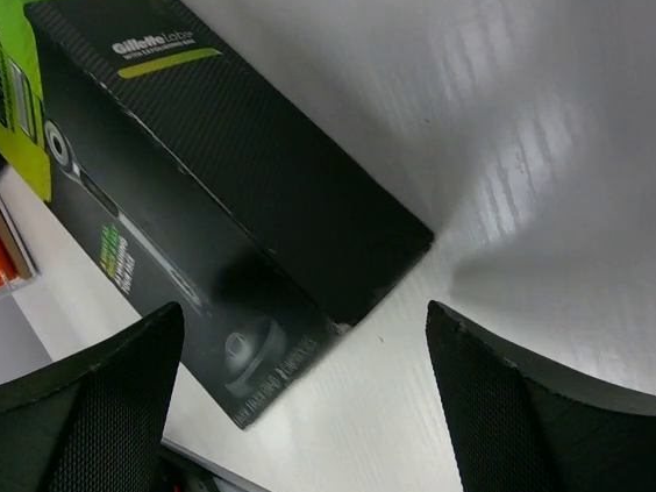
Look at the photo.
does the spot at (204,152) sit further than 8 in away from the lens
Nope.
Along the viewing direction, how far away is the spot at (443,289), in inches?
Somewhere near 6.1 in.
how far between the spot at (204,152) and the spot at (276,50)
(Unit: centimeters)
Around 4.9 cm.
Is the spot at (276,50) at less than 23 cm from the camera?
Yep.
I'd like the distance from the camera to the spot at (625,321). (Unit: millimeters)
It's 125 mm away.
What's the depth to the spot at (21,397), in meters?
Around 0.073 m.
